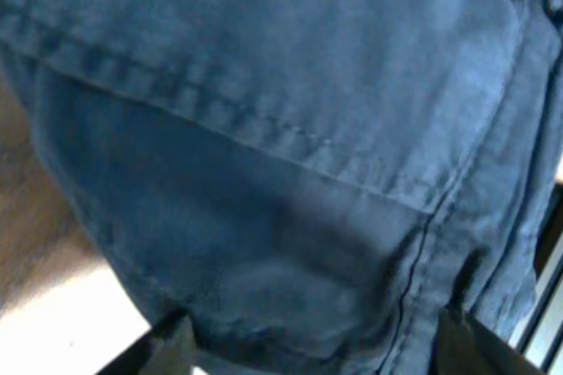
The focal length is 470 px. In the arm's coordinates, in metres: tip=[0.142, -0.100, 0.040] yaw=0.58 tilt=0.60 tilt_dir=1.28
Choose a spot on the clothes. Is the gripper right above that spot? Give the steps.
Clothes: at (291, 136)
Where the gripper would land: (308, 343)
Error right in the image ≈ -0.008 m
Error up in the image ≈ 0.043 m
Image right, in the arm's axes = (cos(yaw), sin(yaw)) = (cos(0.58), sin(0.58)) = (0.836, 0.548)
Image up, in the arm's axes = (-sin(yaw), cos(yaw)) = (-0.548, 0.836)
Move = error right × image right + error up × image up = -0.008 × (0.836, 0.548) + 0.043 × (-0.548, 0.836) = (-0.030, 0.032) m
Goal = tip + move = (0.142, -0.100) + (-0.030, 0.032) = (0.112, -0.068) m
Length of the move = √((-0.030)² + 0.032²) = 0.044 m
Lined up (within 0.02 m)? 0.044 ≥ 0.02, so no
